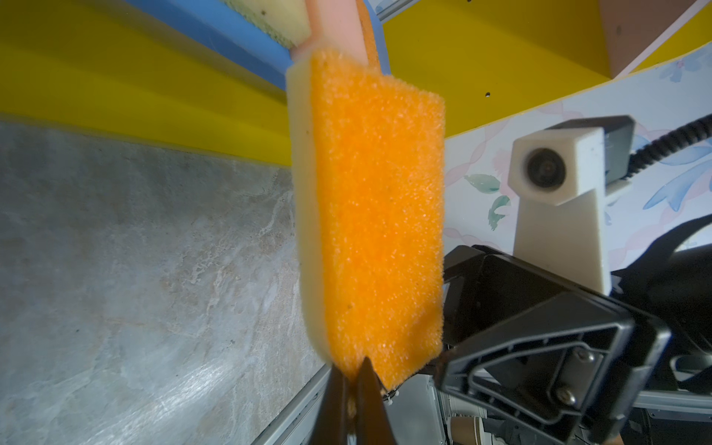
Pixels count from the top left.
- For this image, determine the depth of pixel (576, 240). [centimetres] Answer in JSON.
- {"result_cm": 13.5}
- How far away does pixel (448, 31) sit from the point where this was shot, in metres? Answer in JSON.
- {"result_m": 0.362}
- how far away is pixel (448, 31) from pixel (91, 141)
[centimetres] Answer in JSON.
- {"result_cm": 43.2}
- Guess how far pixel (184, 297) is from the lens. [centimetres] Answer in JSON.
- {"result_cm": 21.8}
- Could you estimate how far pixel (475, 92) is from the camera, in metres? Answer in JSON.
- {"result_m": 0.353}
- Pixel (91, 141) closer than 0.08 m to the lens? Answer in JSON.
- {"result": false}
